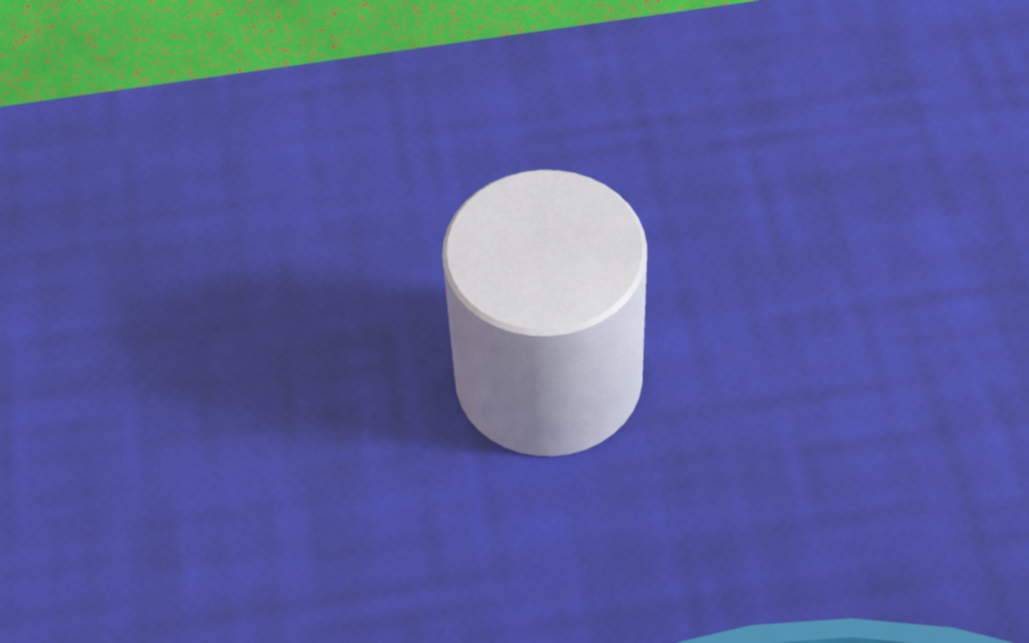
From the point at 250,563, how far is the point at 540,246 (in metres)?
0.07

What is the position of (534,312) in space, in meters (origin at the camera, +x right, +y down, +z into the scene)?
(0.003, -0.002, 0.339)

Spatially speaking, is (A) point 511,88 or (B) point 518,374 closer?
(B) point 518,374

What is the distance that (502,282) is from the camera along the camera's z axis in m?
0.34

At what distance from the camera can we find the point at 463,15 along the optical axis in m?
0.87

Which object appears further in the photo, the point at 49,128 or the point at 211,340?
the point at 49,128

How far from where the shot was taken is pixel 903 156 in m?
0.41

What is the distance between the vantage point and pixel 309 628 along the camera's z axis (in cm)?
35.3

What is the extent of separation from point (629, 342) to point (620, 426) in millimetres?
24

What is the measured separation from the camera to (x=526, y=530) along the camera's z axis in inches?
14.26

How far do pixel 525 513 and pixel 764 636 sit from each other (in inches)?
2.80

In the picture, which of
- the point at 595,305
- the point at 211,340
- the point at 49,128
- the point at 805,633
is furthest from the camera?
the point at 49,128

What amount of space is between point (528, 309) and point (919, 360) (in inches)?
3.23

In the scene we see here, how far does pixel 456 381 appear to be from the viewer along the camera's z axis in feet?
1.22

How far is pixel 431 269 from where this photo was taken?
39.4cm

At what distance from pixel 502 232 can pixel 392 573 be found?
62mm

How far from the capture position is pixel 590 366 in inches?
13.71

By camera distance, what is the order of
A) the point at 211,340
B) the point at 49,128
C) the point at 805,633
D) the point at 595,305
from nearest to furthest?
the point at 805,633 → the point at 595,305 → the point at 211,340 → the point at 49,128

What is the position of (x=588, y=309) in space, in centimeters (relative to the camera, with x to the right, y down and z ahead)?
(1.2, -0.2, 33.9)

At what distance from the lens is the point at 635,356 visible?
36.0 centimetres

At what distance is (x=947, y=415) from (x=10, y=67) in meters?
0.57

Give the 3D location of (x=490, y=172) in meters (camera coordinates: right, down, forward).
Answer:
(-0.005, -0.029, 0.406)

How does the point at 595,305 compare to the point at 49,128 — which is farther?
the point at 49,128
